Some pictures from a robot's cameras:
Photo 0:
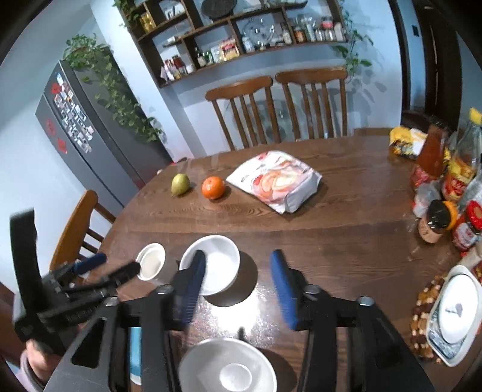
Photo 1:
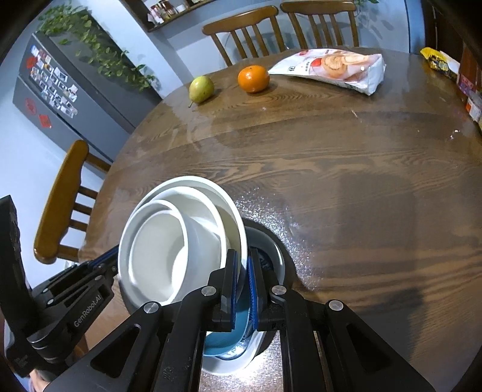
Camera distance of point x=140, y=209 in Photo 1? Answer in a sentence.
It's about 13.8 centimetres away.
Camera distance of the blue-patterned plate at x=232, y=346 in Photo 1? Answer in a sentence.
I'd estimate 12.8 centimetres.
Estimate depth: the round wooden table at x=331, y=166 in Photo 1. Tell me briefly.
19.2 centimetres.
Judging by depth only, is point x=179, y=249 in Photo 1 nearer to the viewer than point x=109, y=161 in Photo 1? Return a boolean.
true
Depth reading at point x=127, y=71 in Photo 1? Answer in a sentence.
Its depth is about 82.4 centimetres.
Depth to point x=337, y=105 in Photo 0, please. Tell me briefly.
Close to 101.8 centimetres.
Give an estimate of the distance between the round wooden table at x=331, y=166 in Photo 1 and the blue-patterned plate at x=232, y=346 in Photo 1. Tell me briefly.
Roughly 21.1 centimetres in a straight line.
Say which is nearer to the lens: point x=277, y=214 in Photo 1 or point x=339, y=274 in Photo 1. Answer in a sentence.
Point x=339, y=274 in Photo 1 is nearer the lens.
